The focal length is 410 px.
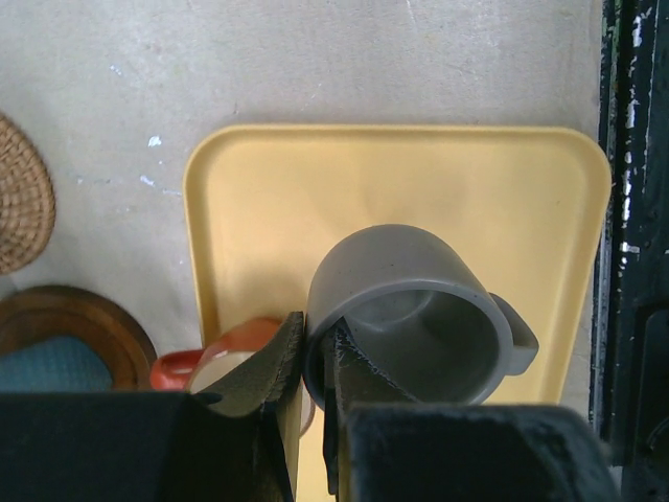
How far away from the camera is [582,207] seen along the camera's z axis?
220 mm

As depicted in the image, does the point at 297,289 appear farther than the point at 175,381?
Yes

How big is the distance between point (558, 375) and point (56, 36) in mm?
335

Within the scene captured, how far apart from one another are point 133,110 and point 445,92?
160mm

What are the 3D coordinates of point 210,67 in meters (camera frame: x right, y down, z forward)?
(-0.064, -0.092, 0.200)

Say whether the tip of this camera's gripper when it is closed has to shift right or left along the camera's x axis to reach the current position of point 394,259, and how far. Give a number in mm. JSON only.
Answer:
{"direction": "right", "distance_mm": 25}

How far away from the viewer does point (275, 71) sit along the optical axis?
0.659ft

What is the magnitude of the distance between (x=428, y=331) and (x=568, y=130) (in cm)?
12.5

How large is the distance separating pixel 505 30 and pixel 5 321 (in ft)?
1.036

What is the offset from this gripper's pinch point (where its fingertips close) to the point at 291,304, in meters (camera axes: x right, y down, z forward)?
(-0.021, 0.005, 0.095)

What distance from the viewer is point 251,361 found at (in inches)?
3.82

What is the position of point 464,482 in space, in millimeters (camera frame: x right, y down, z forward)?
(9, 17, 30)

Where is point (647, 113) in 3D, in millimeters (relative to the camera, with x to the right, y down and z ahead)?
(157, -72, 205)

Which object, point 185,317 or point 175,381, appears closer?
point 175,381

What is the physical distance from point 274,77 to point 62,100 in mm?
109

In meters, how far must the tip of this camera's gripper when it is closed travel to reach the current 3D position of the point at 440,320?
0.051

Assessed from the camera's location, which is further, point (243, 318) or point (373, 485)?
point (243, 318)

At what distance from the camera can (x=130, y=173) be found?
0.713ft

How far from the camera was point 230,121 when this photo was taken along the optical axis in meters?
0.209

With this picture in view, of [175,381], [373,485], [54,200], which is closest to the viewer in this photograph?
[373,485]

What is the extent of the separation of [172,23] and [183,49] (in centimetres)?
1.2

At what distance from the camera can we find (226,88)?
0.203 meters

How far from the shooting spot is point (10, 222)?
0.723 ft

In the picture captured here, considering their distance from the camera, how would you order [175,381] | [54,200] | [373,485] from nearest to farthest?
[373,485] < [175,381] < [54,200]

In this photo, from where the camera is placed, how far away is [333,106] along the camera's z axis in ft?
0.679

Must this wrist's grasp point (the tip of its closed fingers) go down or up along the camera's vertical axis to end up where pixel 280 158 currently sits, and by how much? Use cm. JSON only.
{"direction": "up", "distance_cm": 7.5}

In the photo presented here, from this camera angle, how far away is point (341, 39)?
196 mm
